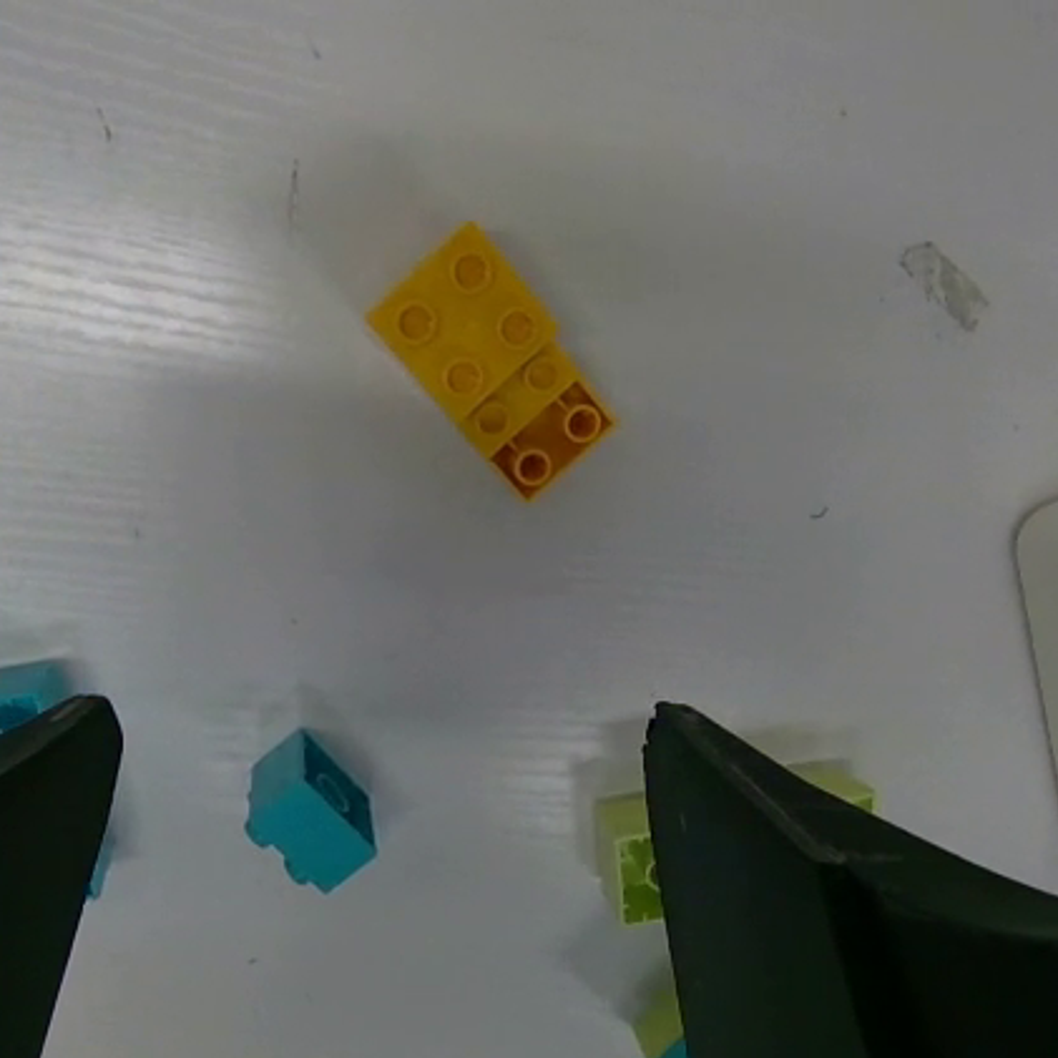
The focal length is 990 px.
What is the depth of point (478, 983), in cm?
31.9
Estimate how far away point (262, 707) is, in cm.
28.2
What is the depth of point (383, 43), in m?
0.23
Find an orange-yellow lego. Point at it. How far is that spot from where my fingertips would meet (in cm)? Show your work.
Where the fingertips would meet: at (364, 723), depth ≈ 14.9 cm
Orange-yellow lego: at (468, 327), depth ≈ 21.7 cm
Ahead = object depth - fingertip depth = 21.7 - 14.9 = 6.8 cm
Right of the fingertips ≈ 2.0 cm
Down from the fingertips ≈ -7.9 cm
Straight-line distance = √(ahead² + right² + down²) = √(6.8² + 2.0² + (-7.9)²) = 10.6 cm
